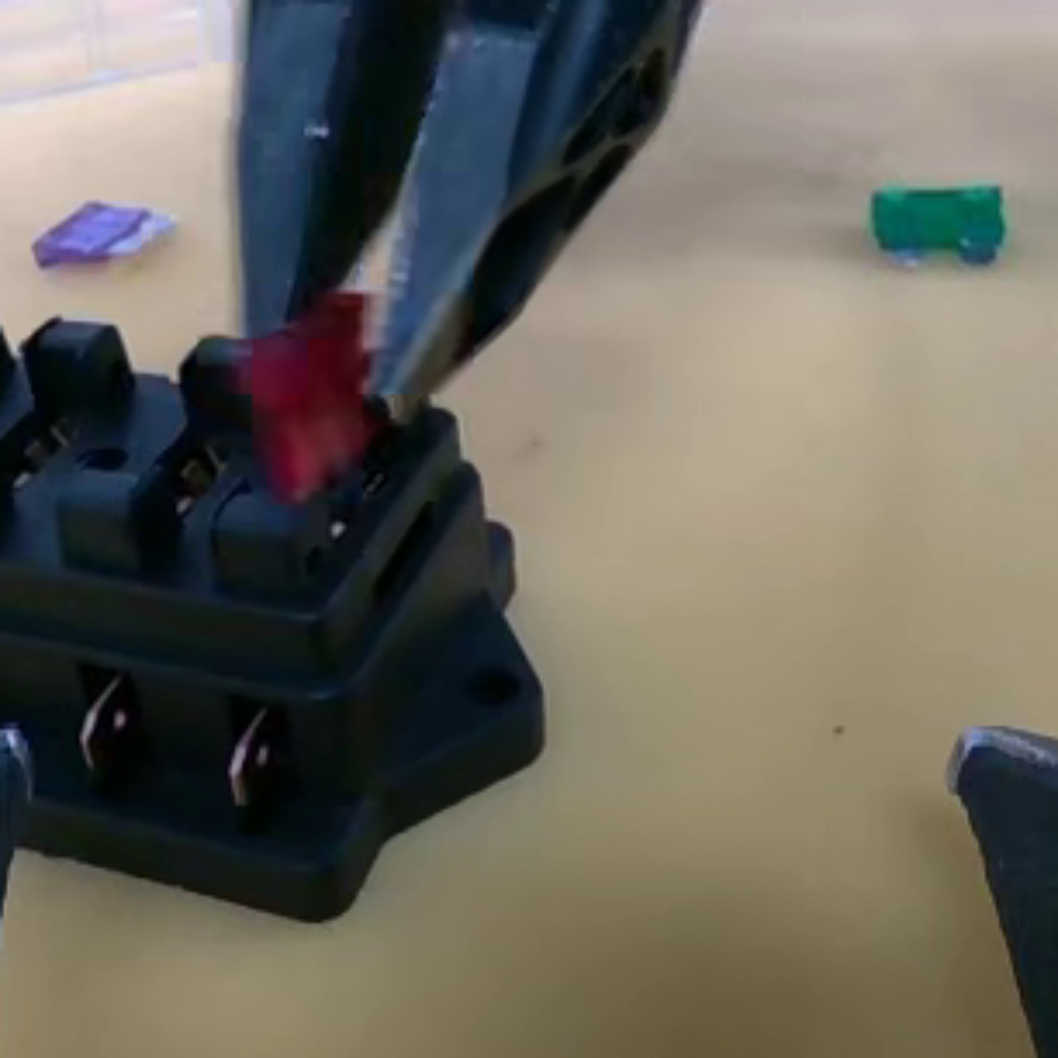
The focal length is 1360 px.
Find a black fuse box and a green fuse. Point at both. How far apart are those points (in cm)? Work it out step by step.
Black fuse box: at (250, 686), depth: about 11.7 cm
Green fuse: at (911, 219), depth: about 20.2 cm
Gap across the image: about 11.4 cm
Depth gap = 20.2 - 11.7 = 8.5 cm
Straight-line distance = sqrt(gap across the image^2 + depth gap^2) = sqrt(11.4^2 + 8.5^2) = 14.2 cm
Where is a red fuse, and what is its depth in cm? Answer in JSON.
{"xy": [312, 413], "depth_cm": 11.8}
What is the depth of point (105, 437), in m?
0.132
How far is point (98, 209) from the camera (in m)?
0.240
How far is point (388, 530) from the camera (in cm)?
12.0
